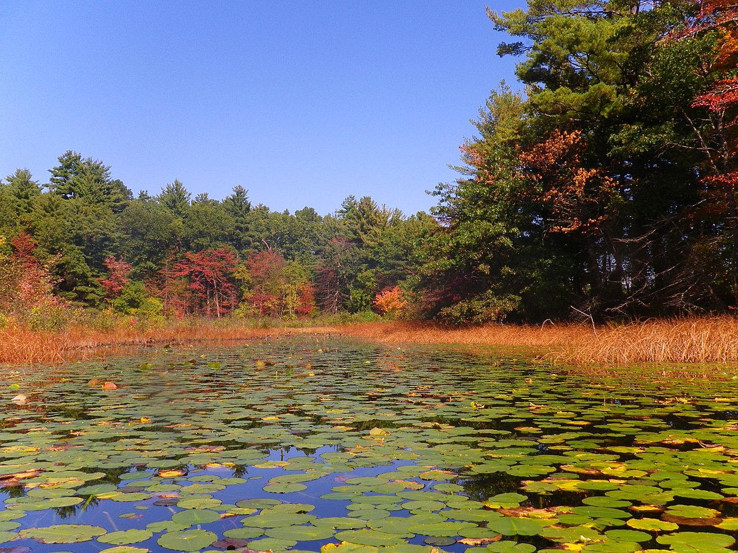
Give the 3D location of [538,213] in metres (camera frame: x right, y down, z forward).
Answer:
(6.42, -2.39, 19.86)

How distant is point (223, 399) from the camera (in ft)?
19.9

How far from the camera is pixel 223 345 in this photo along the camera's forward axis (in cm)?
1759

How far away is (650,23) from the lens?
13203 mm

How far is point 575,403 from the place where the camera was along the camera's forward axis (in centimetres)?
537

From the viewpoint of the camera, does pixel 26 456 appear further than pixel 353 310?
No

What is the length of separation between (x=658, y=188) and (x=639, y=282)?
9.48ft

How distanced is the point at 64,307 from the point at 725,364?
20.5 m

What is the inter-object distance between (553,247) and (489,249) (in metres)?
2.37

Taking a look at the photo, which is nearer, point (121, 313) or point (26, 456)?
point (26, 456)

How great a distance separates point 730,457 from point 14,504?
3954 mm

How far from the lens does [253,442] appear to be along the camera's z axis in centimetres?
390

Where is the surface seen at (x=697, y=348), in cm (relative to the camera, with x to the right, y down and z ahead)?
(583, 127, 929)

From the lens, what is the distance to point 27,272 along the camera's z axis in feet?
76.5

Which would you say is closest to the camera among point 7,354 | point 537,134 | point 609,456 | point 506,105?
point 609,456

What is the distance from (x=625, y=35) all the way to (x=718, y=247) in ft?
20.1

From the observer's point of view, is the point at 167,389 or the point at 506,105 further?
the point at 506,105

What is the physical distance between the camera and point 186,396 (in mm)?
6254

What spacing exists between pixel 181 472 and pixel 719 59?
50.2ft

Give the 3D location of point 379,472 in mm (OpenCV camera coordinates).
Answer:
(64, 1169, 3117)

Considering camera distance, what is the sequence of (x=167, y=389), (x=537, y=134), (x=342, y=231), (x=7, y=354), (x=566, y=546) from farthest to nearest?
(x=342, y=231) → (x=537, y=134) → (x=7, y=354) → (x=167, y=389) → (x=566, y=546)

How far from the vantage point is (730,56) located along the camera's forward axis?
41.6 feet

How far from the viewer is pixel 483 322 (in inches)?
810
